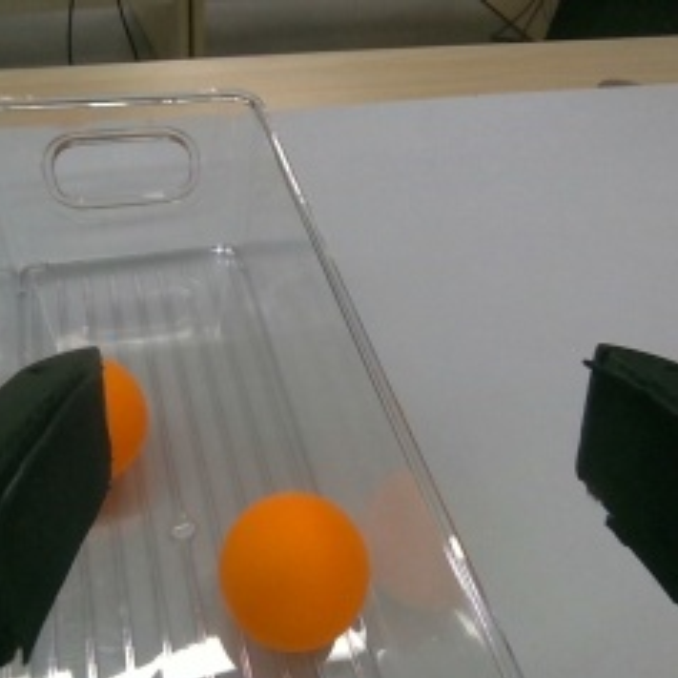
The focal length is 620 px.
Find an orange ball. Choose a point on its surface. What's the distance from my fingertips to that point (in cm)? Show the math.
Where the fingertips would meet: at (336, 384), depth ≈ 11.4 cm
Orange ball: at (293, 556), depth ≈ 15.7 cm
Forward = object depth − fingertip depth = 15.7 − 11.4 = 4.3 cm
Right of the fingertips ≈ -0.7 cm
Down from the fingertips ≈ 4.6 cm
Total distance = √(forward² + right² + down²) = √(4.3² + (-0.7)² + 4.6²) = 6.3 cm
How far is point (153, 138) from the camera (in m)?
0.23
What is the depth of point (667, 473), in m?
0.08
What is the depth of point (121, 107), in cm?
21.4
